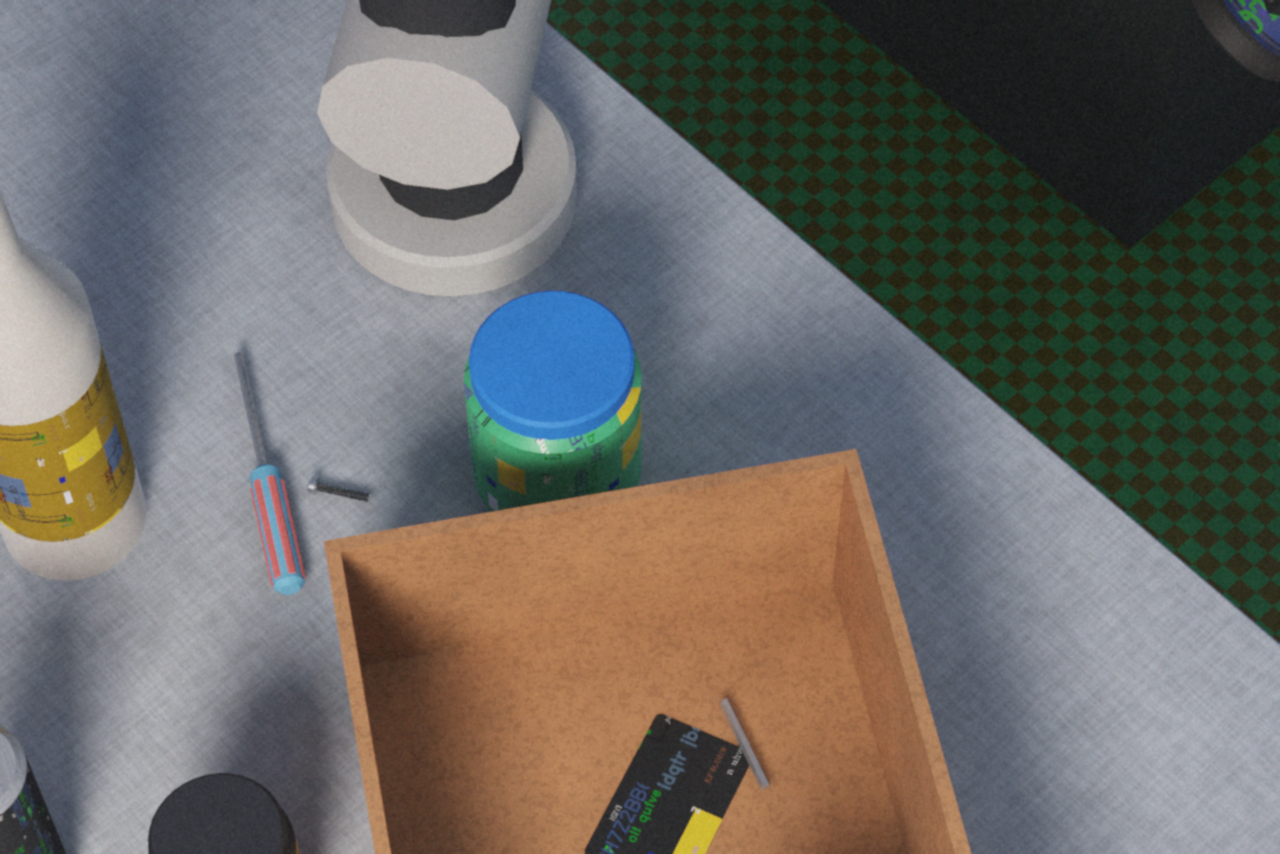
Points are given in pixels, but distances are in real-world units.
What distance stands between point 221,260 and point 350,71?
196 mm

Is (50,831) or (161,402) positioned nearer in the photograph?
(50,831)

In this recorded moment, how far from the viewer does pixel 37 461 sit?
1.391 metres

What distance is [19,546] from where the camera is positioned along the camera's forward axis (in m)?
1.471

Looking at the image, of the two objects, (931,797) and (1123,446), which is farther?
(1123,446)

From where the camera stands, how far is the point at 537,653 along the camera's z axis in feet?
4.798

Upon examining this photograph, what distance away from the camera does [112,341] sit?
1.569 meters

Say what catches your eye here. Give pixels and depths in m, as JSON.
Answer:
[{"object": "jar", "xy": [552, 402], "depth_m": 1.418}, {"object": "bolt", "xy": [336, 490], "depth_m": 1.511}]

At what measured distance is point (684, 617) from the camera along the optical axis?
147.4cm

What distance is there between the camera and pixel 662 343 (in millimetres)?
1568

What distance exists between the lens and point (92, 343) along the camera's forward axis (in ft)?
4.477

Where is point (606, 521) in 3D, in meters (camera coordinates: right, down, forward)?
(-0.016, 0.046, 1.387)

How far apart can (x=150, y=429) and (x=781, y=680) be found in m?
0.367

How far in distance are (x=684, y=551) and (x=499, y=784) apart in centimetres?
14.7

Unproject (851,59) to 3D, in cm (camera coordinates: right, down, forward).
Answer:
(20.1, -35.0, 273.5)

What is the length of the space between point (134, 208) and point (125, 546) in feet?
0.740

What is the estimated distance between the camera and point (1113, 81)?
8.112 feet

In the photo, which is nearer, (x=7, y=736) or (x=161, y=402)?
(x=7, y=736)
